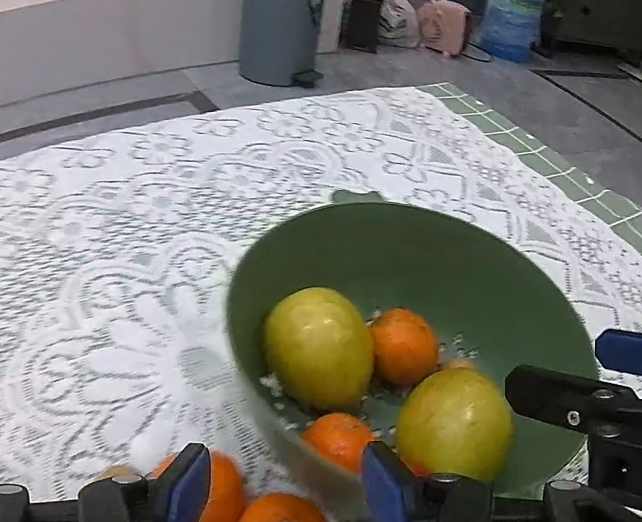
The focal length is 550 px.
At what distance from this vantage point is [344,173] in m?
0.516

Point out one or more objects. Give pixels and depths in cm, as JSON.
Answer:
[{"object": "green bowl", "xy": [428, 268], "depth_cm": 34.9}]

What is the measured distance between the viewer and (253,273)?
0.285 metres

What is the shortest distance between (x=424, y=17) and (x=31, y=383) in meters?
2.250

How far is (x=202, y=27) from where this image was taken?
1631mm

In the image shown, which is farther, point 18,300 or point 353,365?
point 18,300

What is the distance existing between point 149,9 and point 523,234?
4.715 feet

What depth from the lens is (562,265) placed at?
457 mm

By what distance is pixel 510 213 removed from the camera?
19.99 inches

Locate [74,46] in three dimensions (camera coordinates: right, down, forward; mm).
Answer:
(-712, -659, 1429)

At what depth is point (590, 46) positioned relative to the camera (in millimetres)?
2813

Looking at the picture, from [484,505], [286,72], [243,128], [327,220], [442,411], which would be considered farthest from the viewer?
[286,72]

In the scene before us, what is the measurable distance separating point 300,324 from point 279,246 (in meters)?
0.048

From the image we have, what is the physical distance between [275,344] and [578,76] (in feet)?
9.023

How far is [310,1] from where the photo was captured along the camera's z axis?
1.524 meters

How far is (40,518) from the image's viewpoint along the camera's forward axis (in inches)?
3.22

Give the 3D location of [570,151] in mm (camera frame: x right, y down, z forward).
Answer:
(842, -386, 1700)

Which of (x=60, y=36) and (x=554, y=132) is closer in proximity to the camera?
(x=60, y=36)
